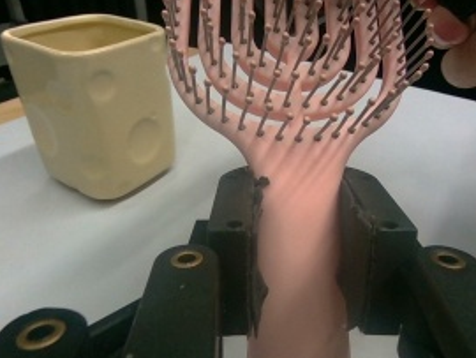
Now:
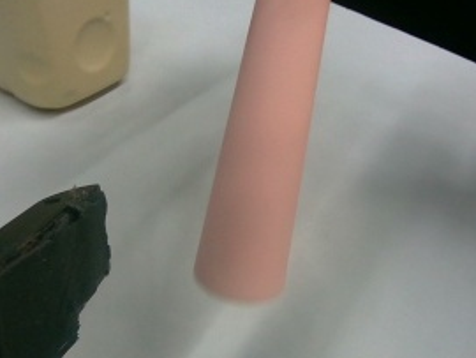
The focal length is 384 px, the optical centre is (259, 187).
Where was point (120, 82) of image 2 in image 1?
[168, 169]
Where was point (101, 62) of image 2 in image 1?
[150, 154]
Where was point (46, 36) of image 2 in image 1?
[103, 138]
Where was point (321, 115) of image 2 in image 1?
hidden
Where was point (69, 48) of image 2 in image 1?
[122, 146]
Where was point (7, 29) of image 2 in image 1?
[73, 136]
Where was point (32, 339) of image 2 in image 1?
on the gripper
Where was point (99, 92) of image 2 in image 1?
[150, 180]
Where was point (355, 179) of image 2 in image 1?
hidden
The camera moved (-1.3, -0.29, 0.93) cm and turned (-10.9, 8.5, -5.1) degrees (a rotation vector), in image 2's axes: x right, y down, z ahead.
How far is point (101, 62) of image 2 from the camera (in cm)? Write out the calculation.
In image 1: (150, 154)
Lens distortion: small
Without the rotation = (150, 154) rotated by (10.9, -8.5, 5.1) degrees = (87, 61)
Disparity in x = 87 - 101 = -14 px
Pixels from centre = 87 - 259 = -172 px
Depth = (focal length * move right - pixels from centre * move ahead) / disparity = (384 * (-1.3) - (-172) * 0.93) / (-14) = (-499.2 - (-159.96)) / (-14) = -339.24 / (-14) = 24.2 cm
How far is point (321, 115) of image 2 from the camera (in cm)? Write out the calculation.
In image 1: hidden, so can't triangulate
Estimated depth ≈ 31.2 cm
